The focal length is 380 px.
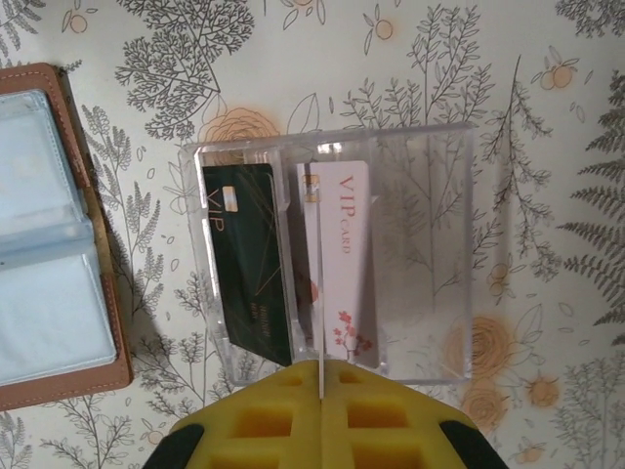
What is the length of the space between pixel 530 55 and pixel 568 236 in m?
0.10

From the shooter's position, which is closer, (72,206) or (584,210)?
(72,206)

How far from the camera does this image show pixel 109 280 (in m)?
0.19

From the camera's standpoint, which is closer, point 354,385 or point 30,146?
point 354,385

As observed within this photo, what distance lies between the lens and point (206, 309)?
205mm

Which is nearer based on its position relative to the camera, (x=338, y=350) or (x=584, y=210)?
(x=338, y=350)

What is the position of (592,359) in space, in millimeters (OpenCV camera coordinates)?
(169, 76, 230)

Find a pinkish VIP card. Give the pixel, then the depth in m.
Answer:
[341, 254], 0.154 m

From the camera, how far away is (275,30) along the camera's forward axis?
17.7cm

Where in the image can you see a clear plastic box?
(420, 245)

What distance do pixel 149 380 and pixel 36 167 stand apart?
0.12 meters

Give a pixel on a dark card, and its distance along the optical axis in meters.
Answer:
(249, 264), 0.168 meters

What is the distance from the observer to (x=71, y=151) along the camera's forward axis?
0.18 meters

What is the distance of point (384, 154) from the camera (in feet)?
0.63

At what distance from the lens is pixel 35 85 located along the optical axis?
0.17 meters

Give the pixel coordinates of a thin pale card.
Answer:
(320, 293)

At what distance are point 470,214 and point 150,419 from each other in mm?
214

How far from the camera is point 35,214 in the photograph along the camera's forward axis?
17.8cm

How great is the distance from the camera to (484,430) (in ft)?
0.78

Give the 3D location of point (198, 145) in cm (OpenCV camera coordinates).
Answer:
(-5.7, -4.4, 18.6)

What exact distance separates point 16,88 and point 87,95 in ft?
0.09
